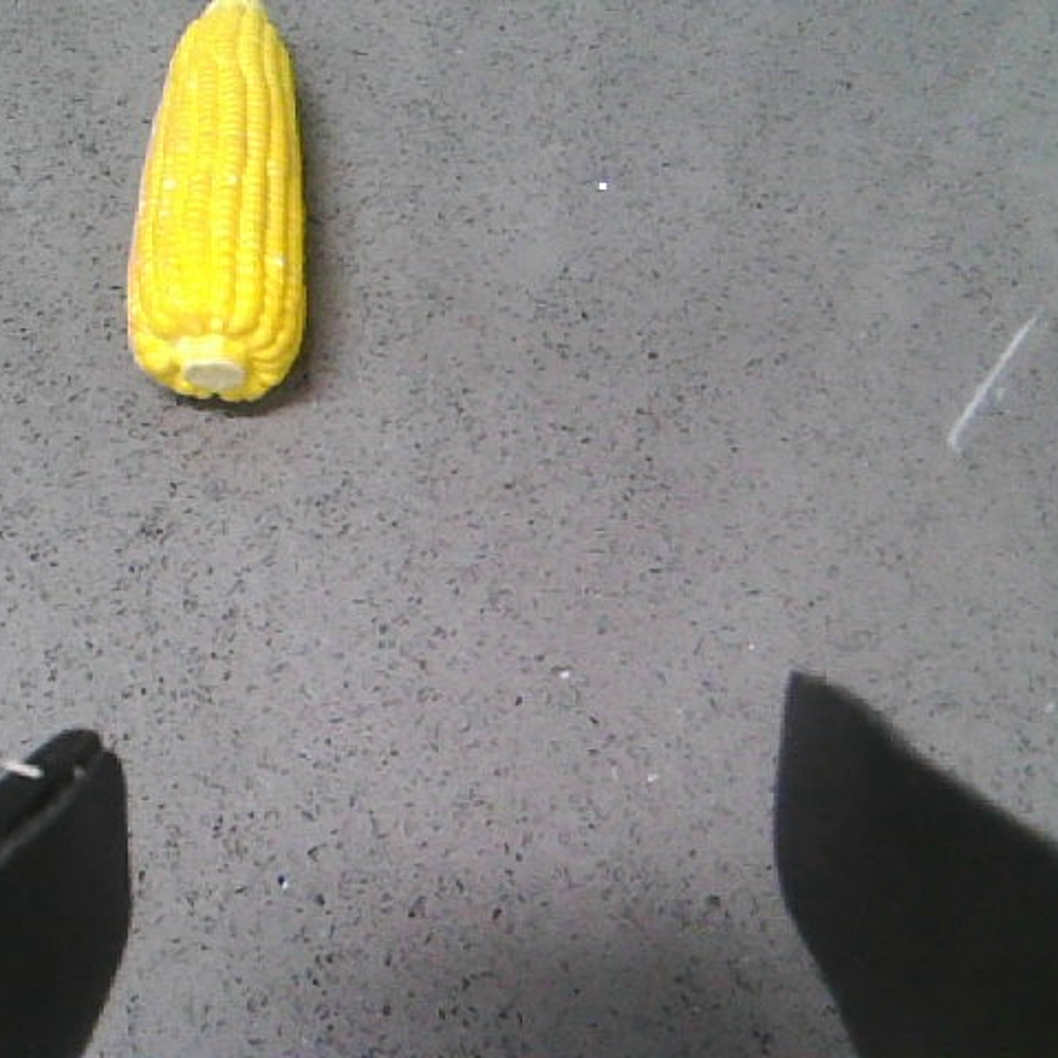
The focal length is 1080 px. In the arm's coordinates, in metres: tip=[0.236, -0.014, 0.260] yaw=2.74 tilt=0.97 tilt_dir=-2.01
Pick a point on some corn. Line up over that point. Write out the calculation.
Corn: pixel (217, 298)
Where the gripper would land: (433, 1045)
Offset right in the picture ≈ -0.060 m
Offset up in the picture ≈ 0.179 m
Picture right, in the arm's axes = (cos(yaw), sin(yaw)) = (cos(2.74), sin(2.74)) = (-0.920, 0.391)
Picture up, in the arm's axes = (-sin(yaw), cos(yaw)) = (-0.391, -0.920)
Move = offset right · picture right + offset up · picture up = -0.060 · (-0.920, 0.391) + 0.179 · (-0.391, -0.920) = (-0.015, -0.188) m
New position = tip + move = (0.236, -0.014) + (-0.015, -0.188) = (0.221, -0.202) m
Length of the move = √((-0.015)² + (-0.188)²) = 0.189 m
Lined up before moving (within 0.02 m)? 0.189 ≥ 0.02, so no
